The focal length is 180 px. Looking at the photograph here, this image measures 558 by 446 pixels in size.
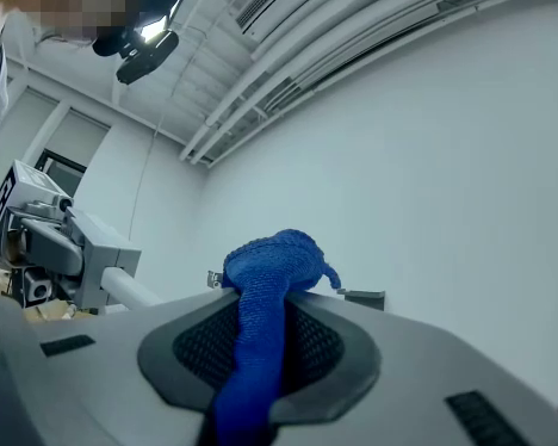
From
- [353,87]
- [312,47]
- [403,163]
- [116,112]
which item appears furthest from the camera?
[116,112]

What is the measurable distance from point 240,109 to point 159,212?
1.591 meters

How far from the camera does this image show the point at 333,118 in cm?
107.5

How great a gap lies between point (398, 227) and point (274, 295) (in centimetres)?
75.6

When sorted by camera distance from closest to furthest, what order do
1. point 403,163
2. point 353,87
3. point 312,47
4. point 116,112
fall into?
point 403,163 < point 312,47 < point 353,87 < point 116,112

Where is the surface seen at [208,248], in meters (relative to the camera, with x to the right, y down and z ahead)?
(-0.737, 0.279, 1.807)

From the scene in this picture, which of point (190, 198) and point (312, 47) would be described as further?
point (190, 198)

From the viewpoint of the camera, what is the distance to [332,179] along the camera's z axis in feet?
3.181

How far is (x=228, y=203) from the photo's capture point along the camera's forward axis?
1774 millimetres

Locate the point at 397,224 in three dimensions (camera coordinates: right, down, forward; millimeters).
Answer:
(484, 16, 673)

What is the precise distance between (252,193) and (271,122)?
28.37 inches

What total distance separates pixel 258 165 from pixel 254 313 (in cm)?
160.6

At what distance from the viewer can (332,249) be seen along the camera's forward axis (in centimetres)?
86.0

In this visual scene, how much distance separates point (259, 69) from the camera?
1.060 metres

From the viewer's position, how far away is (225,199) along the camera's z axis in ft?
6.007

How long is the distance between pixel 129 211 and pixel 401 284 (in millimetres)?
2497

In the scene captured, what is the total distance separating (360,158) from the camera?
87.3 centimetres

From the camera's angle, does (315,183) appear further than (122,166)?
No

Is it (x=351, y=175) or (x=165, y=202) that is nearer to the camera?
(x=351, y=175)

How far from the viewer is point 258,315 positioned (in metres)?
0.083

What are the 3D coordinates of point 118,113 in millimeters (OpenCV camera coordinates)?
(-2133, -1403, 1602)

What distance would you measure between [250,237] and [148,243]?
1445mm

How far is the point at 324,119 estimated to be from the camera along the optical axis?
44.47 inches
